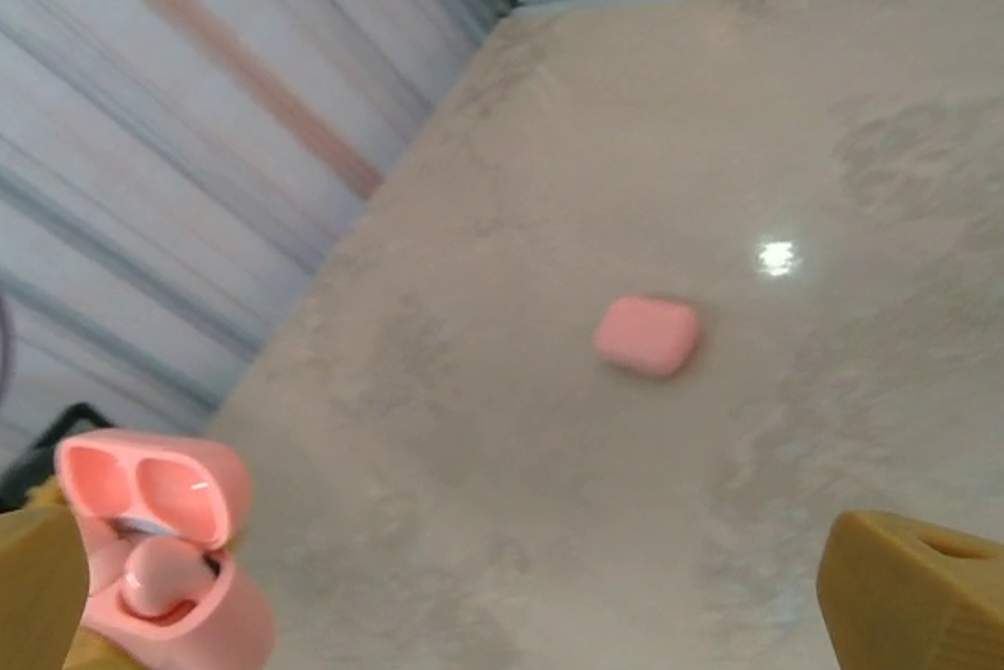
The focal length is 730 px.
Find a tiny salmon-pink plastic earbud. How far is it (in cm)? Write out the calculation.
Location: (166, 572)
Edges: (149, 538), (176, 605)
Size in pixels = sqrt((176 - 149)^2 + (605 - 538)^2) = 72 px
Real size: about 1.4 cm
Depth = focal length * real size / size in pixels = 730 * 1.4 / 72 = 14.2 cm
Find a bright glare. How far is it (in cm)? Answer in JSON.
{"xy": [778, 257], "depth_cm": 41.6}
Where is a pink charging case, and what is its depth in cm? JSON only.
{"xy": [183, 488], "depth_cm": 15.2}
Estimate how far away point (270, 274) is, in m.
0.80
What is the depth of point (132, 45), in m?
0.68
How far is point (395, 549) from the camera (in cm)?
47.3
